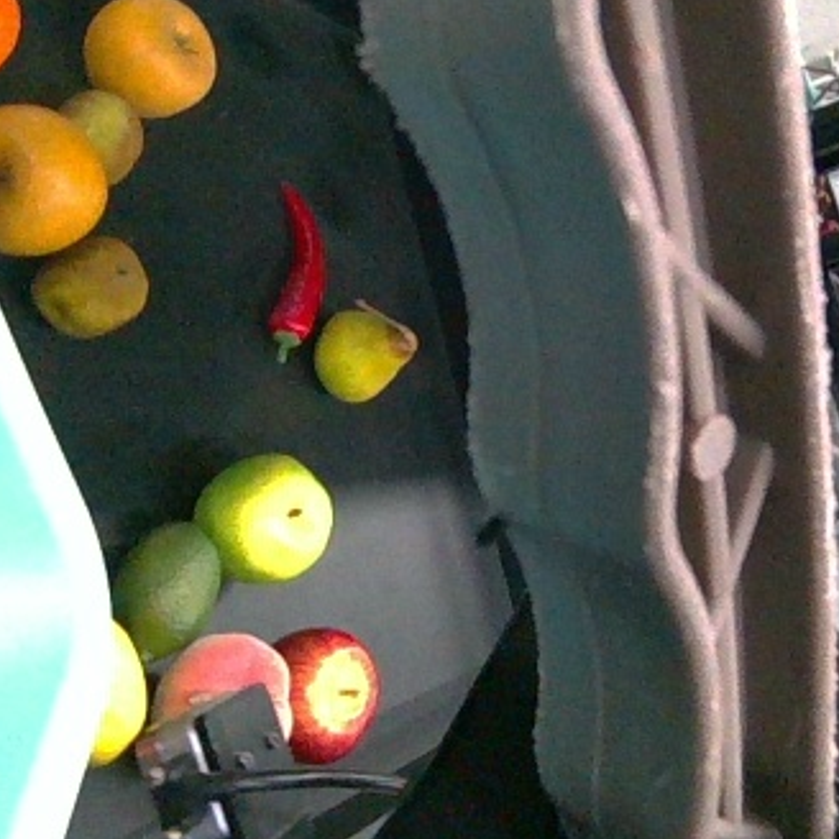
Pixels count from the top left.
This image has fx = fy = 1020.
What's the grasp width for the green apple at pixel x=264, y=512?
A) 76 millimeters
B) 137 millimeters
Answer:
A
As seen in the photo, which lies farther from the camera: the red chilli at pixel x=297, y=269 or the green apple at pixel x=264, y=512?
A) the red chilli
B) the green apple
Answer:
A
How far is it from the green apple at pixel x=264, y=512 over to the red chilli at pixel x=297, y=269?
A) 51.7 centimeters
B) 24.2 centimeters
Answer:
B
